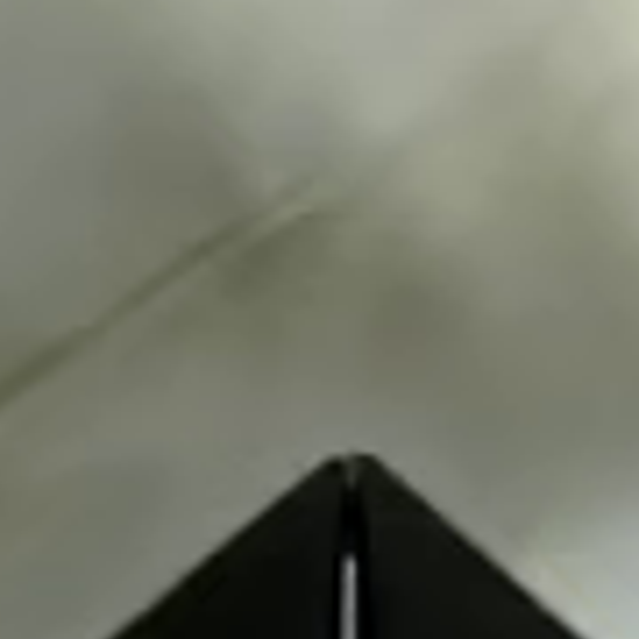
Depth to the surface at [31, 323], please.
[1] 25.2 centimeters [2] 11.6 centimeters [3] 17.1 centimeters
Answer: [3]
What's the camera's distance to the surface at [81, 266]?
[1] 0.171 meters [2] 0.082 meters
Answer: [1]
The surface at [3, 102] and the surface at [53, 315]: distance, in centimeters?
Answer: 2.2 centimeters
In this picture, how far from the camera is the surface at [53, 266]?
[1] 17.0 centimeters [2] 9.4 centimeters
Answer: [1]
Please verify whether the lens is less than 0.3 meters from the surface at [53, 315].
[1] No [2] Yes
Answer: [2]
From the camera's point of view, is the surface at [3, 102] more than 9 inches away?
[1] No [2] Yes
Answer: [1]
